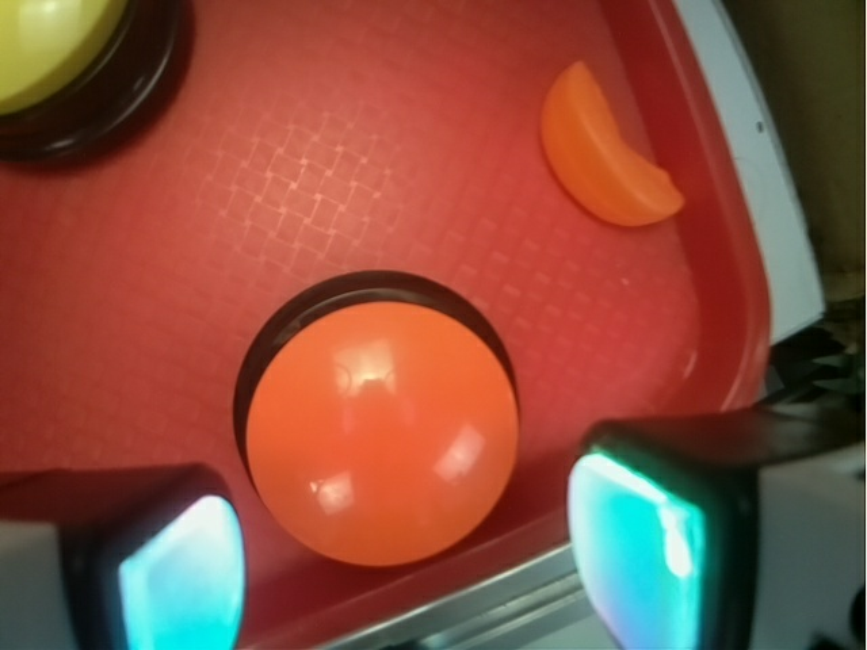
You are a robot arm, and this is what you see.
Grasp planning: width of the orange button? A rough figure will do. Maybe 7 cm.
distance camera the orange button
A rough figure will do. Maybe 11 cm.
